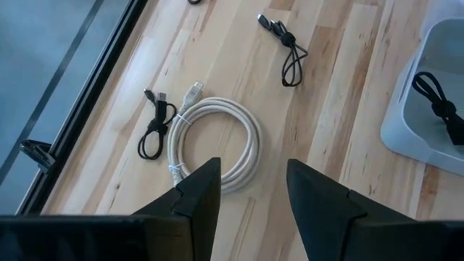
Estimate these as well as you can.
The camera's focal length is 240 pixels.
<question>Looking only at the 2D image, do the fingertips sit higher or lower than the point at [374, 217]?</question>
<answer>higher</answer>
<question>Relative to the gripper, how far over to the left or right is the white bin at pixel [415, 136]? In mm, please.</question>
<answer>right 164mm</answer>
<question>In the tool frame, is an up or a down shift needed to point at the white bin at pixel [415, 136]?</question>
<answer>down</answer>
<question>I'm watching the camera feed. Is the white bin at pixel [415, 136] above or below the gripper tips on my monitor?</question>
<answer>above</answer>
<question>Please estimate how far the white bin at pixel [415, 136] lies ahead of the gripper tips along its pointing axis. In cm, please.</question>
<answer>11.3cm</answer>
